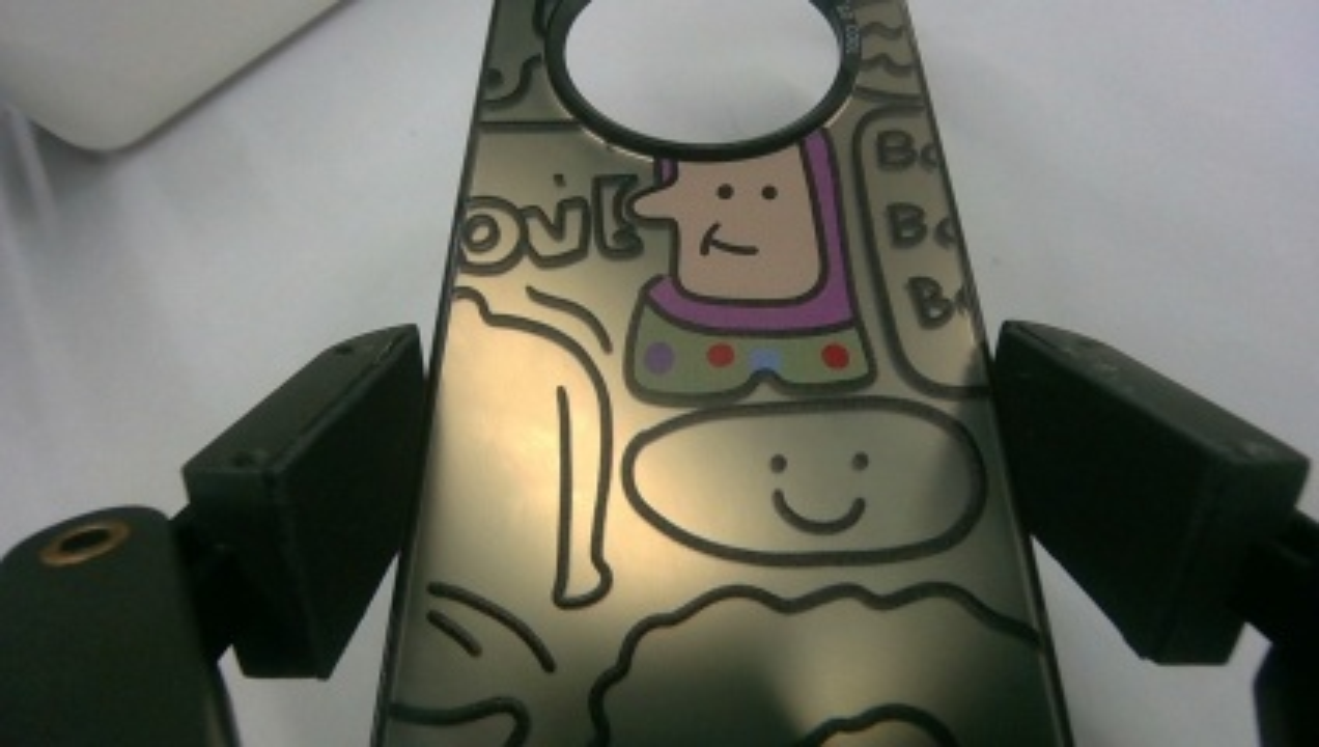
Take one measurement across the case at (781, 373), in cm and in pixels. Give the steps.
True size ~ 6.9 cm
Endpoints: (433, 373), (987, 373)
Apparent size = 987 - 433 = 554 px
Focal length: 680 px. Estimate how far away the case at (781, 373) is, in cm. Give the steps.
Distance = focal length * true size / apparent size = 680 * 6.9 / 554 = 8.5 cm
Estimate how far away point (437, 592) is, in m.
0.078
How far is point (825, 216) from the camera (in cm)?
9.2
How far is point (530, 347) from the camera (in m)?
0.087
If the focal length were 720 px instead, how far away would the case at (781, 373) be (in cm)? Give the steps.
Distance = focal length * true size / apparent size = 720 * 6.9 / 554 = 9.0 cm
